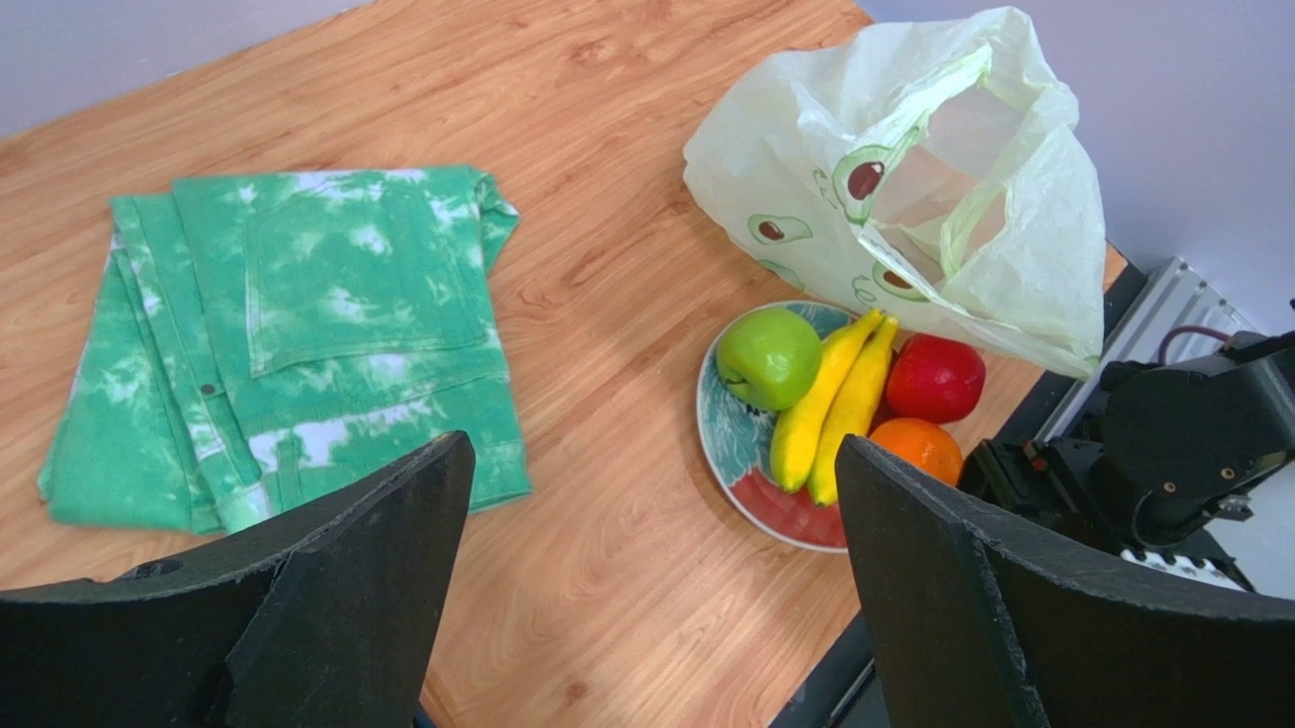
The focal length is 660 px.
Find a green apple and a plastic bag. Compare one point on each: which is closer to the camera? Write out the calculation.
Green apple: at (771, 347), depth ~ 49.5 cm
Plastic bag: at (834, 170), depth ~ 33.5 cm
Compare the depths: 33.5 < 49.5
Answer: plastic bag
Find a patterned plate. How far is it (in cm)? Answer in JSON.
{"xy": [735, 426], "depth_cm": 53.6}
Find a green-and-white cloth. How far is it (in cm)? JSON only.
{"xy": [294, 352], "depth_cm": 45.1}
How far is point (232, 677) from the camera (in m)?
0.066
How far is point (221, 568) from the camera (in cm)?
7.4
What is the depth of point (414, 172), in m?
0.529
